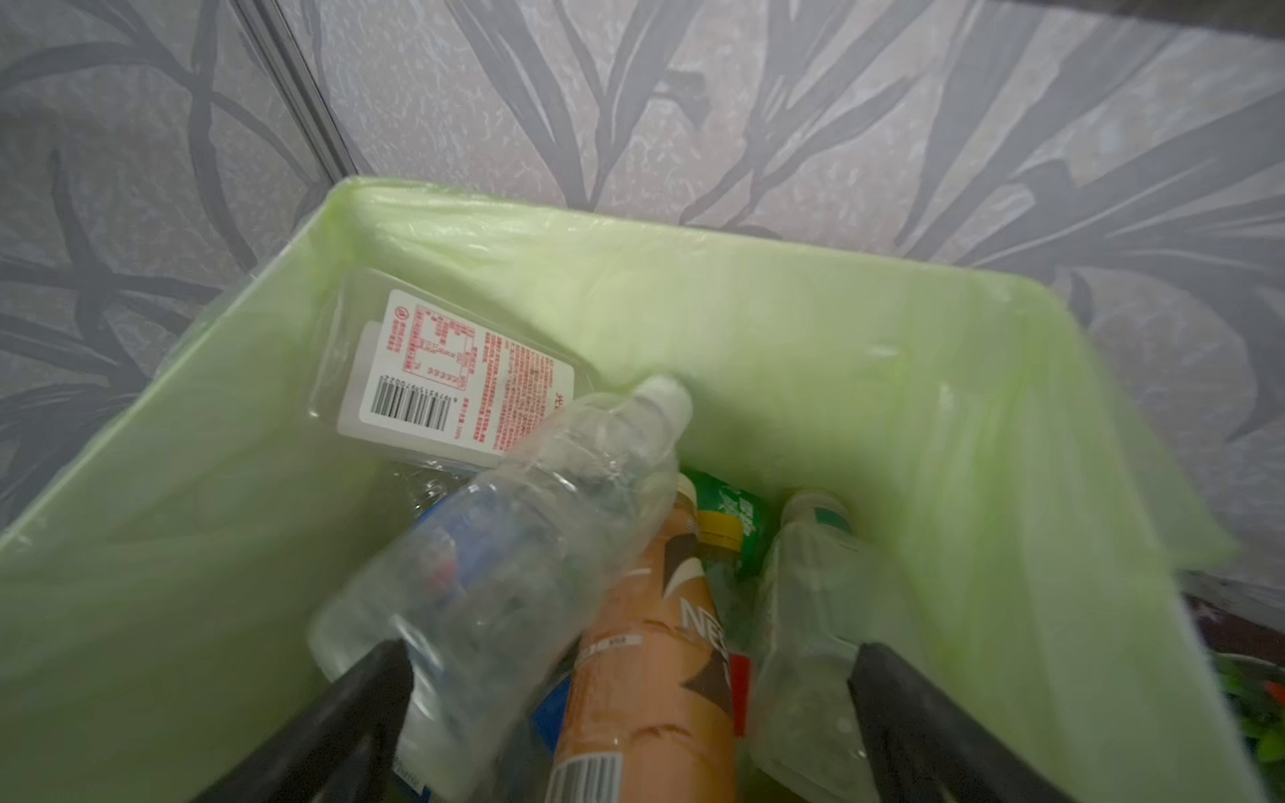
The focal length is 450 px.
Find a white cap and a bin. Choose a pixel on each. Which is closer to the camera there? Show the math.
White cap: pixel (662, 389), depth ≈ 22.2 cm
Bin: pixel (162, 511), depth ≈ 14.6 cm
Compare the depths: 14.6 < 22.2
Closer to the camera: bin
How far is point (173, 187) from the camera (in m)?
0.501
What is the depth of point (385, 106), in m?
0.526
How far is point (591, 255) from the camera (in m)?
0.194
